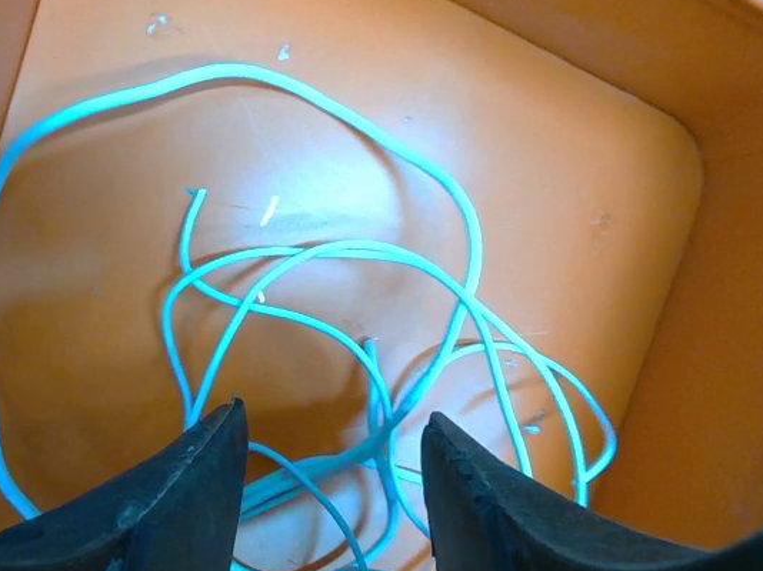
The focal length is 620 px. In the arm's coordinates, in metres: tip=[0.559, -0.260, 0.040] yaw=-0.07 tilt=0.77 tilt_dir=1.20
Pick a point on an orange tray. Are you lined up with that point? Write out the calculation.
Orange tray: at (676, 146)
Spot straight below the gripper: (315, 398)
Offset right in the image ≈ 0.106 m
Offset up in the image ≈ 0.069 m
Image right, in the arm's axes = (cos(yaw), sin(yaw)) = (cos(-0.07), sin(-0.07)) = (0.998, -0.070)
Image up, in the arm's axes = (-sin(yaw), cos(yaw)) = (0.070, 0.998)
Move = offset right * image right + offset up * image up = 0.106 * (0.998, -0.070) + 0.069 * (0.070, 0.998) = (0.111, 0.061) m
Target = tip + move = (0.559, -0.260) + (0.111, 0.061) = (0.670, -0.199) m
Distance to move = sqrt(0.111^2 + 0.061^2) = 0.127 m
Lined up (within 0.02 m)? 0.127 >= 0.02, so no
